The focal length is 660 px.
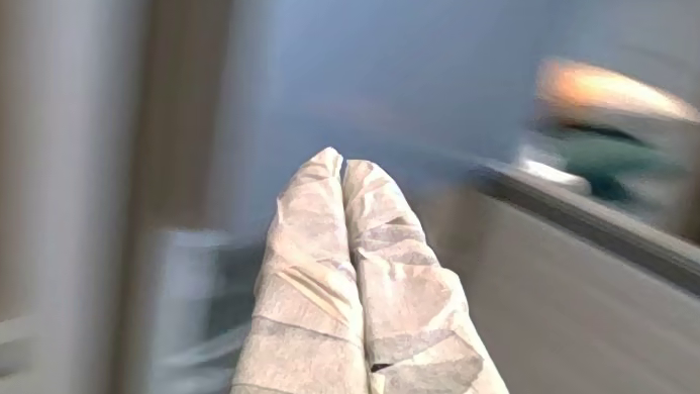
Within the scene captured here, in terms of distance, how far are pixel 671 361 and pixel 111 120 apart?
2.352 ft

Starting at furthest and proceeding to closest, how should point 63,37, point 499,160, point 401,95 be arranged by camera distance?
point 499,160 > point 401,95 > point 63,37

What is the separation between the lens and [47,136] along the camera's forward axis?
1.321ft

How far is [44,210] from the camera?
42.4 cm

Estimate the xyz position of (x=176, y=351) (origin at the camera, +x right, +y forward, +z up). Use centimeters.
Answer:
(-15.4, 56.3, -13.5)

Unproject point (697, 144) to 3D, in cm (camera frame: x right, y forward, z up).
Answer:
(148.7, 302.4, 22.2)

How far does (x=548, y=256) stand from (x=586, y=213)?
0.244 ft

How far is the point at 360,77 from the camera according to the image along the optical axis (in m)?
0.524

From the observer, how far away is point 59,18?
0.378 metres

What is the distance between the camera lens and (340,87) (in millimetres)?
506

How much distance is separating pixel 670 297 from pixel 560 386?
0.650 feet

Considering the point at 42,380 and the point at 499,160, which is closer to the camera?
the point at 42,380

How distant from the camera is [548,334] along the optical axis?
918mm

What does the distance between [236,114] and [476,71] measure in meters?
0.365

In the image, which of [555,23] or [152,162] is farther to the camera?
[555,23]

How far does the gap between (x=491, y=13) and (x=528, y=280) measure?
1.262 ft

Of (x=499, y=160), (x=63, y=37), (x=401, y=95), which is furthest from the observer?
(x=499, y=160)

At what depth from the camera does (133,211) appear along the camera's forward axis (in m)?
0.494

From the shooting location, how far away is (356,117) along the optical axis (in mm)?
539

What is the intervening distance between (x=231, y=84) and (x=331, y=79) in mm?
103

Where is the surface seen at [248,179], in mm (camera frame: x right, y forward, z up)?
(-71, 452, 12)

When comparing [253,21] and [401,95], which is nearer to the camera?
[253,21]

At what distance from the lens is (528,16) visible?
2.557ft
